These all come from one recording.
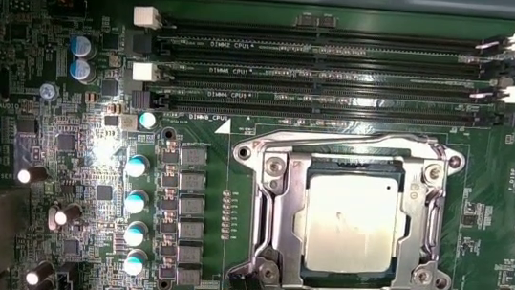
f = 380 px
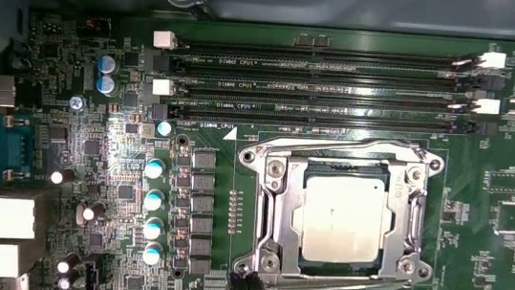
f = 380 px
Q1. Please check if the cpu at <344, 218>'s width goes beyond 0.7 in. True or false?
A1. true

